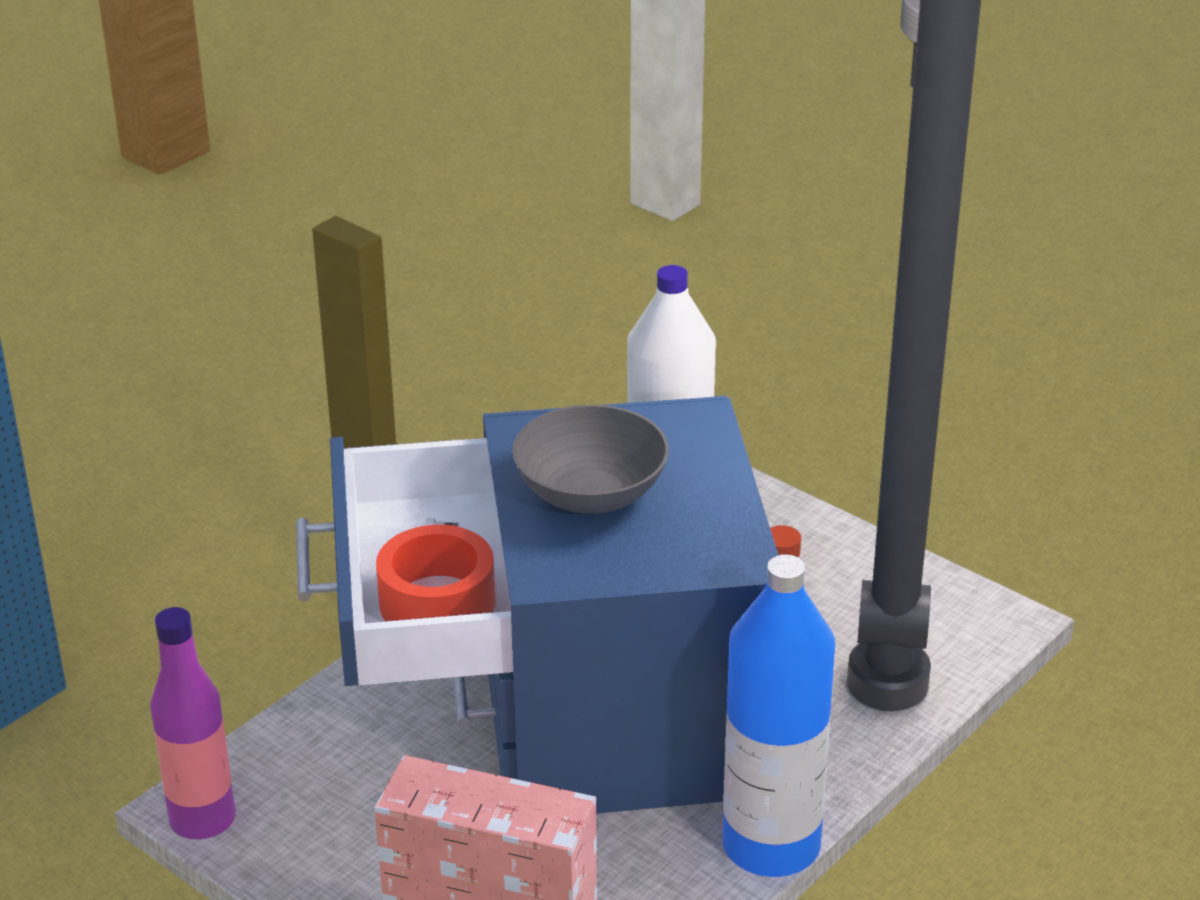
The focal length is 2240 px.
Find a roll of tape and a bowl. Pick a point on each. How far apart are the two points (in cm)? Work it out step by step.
Roll of tape: pixel (431, 560), depth ~ 202.7 cm
Bowl: pixel (590, 457), depth ~ 203.9 cm
Offset in the image plane ~ 17.1 cm
Depth offset = 203.9 - 202.7 = 1.2 cm
Total distance = sqrt(offset in the image plane**2 + depth offset**2) = sqrt(17.1**2 + 1.2**2) = 17.1 cm
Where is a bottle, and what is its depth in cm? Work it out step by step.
Location: (190, 734)
Edge pixels: (154, 728), (222, 717)
Apparent size = sqrt((222 - 154)**2 + (728 - 717)**2) = 69 px
Real size ~ 5.9 cm
Depth = focal length * real size / apparent size = 2240 * 5.9 / 69 = 191.5 cm
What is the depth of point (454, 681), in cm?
210.8
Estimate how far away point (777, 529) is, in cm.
234.0
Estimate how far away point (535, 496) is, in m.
2.004
